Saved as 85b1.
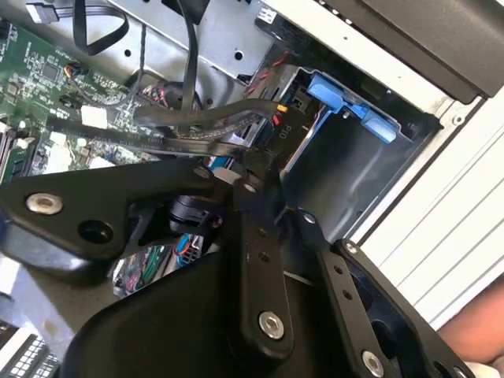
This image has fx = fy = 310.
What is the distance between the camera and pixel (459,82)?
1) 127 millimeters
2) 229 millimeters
1)
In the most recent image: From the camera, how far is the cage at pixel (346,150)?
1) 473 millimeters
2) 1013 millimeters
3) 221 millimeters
3)
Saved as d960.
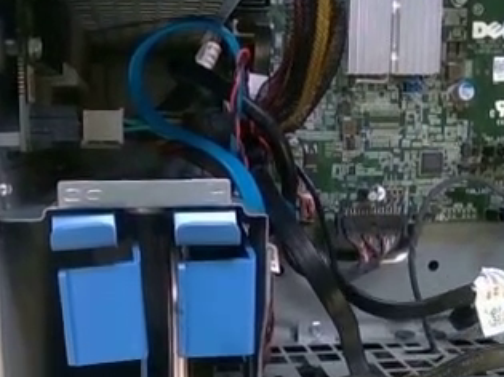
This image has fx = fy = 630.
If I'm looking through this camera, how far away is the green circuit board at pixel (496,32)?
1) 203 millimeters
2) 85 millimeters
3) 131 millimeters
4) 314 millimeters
4)
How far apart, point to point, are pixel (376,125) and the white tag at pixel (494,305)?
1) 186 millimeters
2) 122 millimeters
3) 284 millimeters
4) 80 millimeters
2)
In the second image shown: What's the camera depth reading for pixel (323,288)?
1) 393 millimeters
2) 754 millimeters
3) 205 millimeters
3)
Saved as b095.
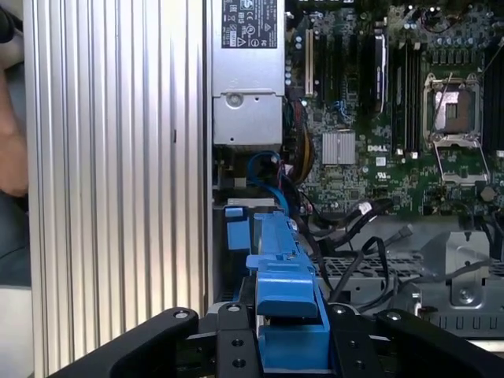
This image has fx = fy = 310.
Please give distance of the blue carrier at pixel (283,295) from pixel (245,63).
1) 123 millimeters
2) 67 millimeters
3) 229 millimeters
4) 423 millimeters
3)
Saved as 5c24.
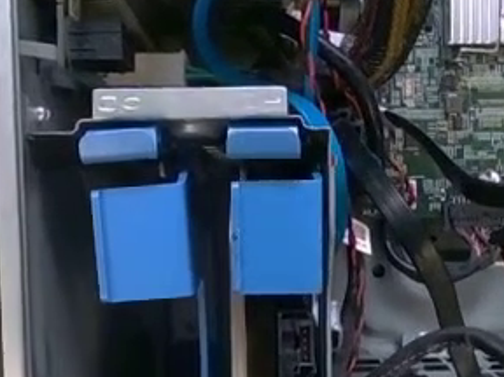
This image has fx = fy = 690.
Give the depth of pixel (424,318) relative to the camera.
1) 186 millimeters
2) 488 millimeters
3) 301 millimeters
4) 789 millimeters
3)
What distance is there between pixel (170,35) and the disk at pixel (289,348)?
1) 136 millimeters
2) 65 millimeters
1)
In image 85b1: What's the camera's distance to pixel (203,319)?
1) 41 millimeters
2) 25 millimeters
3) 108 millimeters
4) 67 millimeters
4)
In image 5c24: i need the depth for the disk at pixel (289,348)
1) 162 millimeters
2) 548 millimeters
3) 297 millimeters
1)
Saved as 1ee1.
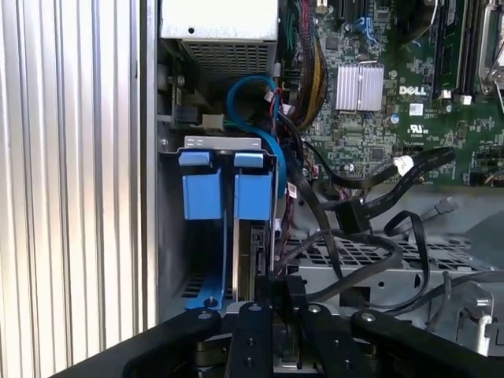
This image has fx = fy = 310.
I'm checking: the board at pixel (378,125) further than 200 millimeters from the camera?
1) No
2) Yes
2)
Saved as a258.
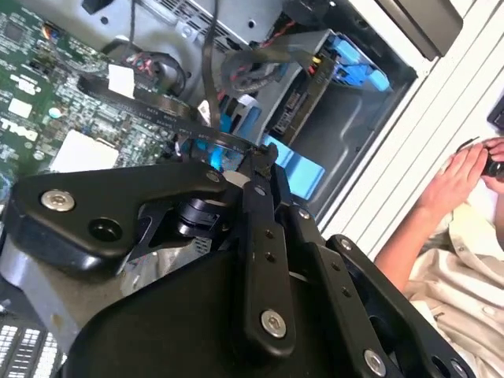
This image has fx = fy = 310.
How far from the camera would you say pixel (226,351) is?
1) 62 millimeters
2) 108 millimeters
1)
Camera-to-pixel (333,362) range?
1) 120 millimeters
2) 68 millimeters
2)
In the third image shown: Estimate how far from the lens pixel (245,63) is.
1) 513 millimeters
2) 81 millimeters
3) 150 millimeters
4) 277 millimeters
4)
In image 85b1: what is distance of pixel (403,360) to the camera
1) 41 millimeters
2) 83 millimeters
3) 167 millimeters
2)
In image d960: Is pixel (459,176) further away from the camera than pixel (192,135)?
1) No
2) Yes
2)
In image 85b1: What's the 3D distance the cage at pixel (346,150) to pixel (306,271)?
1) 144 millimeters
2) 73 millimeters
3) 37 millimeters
1)
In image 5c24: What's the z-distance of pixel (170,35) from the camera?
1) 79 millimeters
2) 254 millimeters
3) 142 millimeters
2)
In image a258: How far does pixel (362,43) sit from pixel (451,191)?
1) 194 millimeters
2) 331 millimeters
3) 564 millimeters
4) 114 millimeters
3)
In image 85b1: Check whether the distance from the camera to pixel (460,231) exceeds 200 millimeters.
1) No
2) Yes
2)
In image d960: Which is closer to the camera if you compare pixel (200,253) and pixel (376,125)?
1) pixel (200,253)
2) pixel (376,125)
1)
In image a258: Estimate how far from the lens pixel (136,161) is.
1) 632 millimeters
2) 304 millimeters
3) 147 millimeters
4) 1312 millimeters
2)
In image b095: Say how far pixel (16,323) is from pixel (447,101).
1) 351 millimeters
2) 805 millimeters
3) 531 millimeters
2)
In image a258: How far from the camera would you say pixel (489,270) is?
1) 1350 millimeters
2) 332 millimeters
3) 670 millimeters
3)
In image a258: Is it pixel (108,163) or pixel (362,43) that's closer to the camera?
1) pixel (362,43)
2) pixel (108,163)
1)
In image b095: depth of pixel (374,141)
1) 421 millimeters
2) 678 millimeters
1)
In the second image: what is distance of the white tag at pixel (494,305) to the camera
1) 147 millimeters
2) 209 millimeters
2)
